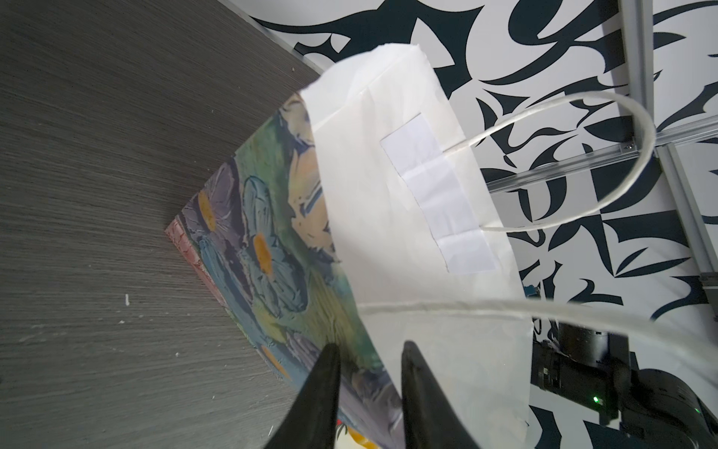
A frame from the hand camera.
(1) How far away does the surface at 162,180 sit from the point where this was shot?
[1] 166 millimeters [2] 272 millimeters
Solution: 2
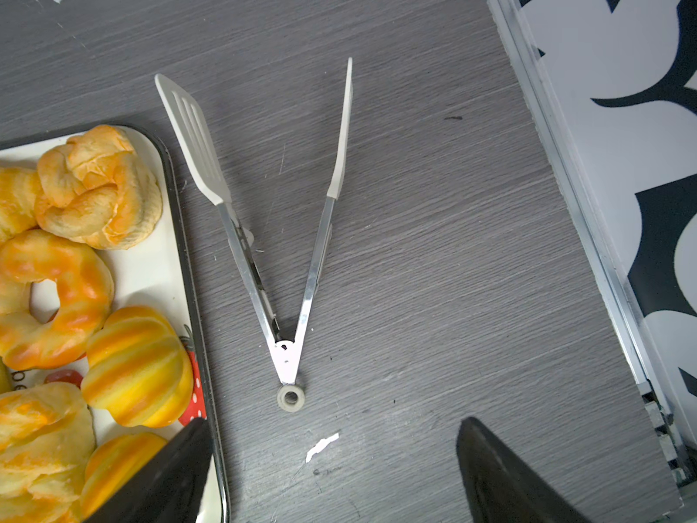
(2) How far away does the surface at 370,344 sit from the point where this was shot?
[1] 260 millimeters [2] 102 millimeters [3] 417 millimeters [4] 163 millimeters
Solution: 1
